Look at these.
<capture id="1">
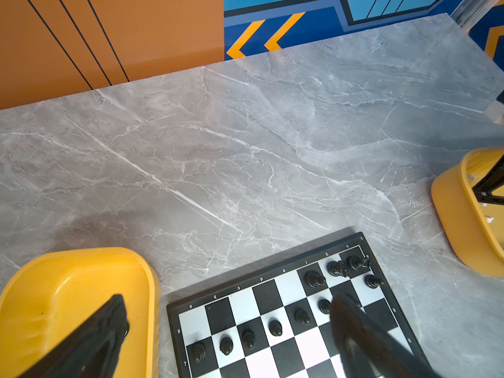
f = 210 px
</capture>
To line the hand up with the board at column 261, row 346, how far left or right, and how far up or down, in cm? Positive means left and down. [-4.0, 18.5]
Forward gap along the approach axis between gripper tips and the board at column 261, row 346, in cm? 8.3
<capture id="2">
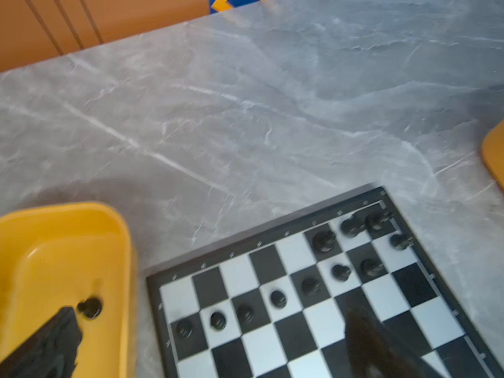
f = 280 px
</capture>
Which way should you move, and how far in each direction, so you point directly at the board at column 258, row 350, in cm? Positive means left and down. [-4.4, 17.0]
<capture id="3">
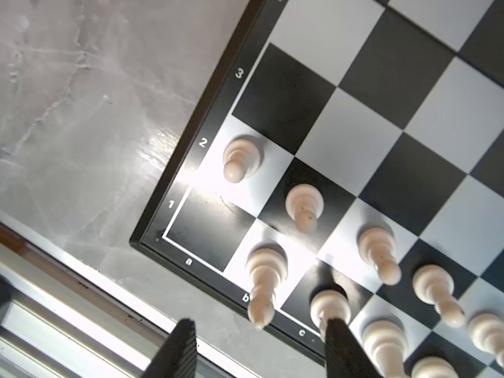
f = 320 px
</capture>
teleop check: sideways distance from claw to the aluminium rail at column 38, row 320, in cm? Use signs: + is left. 13.3
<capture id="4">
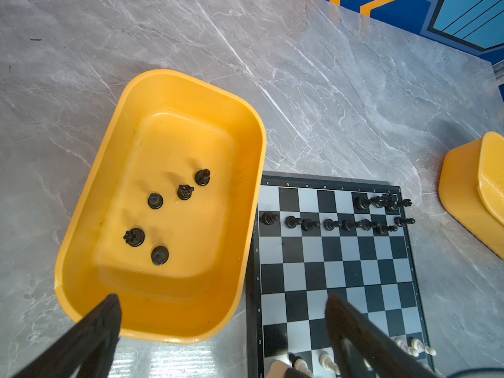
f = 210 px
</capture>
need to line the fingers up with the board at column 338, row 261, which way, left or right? right
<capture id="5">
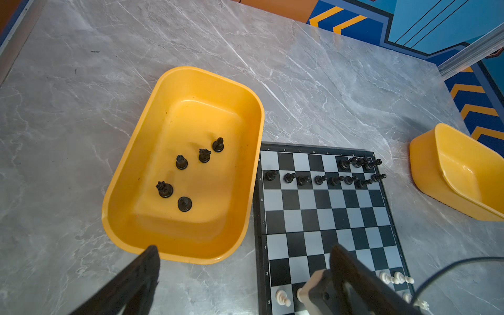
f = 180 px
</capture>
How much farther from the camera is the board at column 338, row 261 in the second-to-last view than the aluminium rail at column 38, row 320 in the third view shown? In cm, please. 10.6
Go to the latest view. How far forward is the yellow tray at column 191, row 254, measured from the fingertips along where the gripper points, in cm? 7.3
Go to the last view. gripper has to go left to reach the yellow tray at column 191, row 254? Yes.
